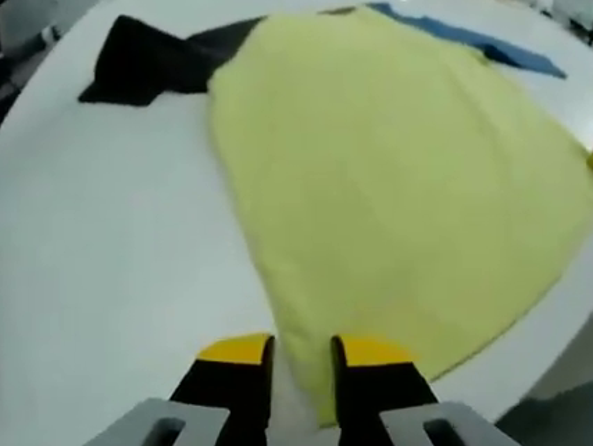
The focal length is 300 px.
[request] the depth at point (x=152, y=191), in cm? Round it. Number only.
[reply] 18
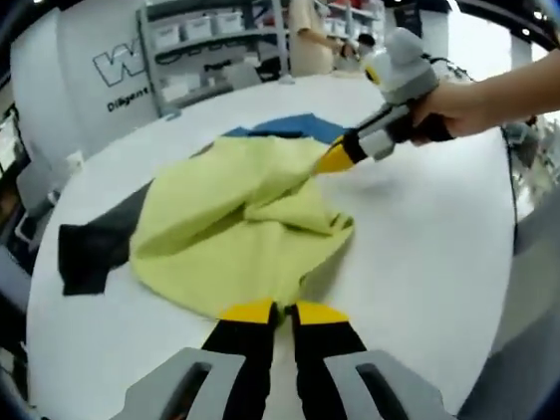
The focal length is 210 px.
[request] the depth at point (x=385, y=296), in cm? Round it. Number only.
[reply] 15
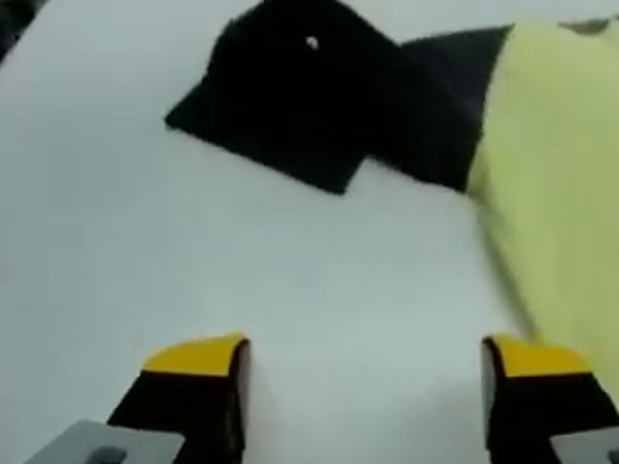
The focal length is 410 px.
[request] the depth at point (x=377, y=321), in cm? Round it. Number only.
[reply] 16
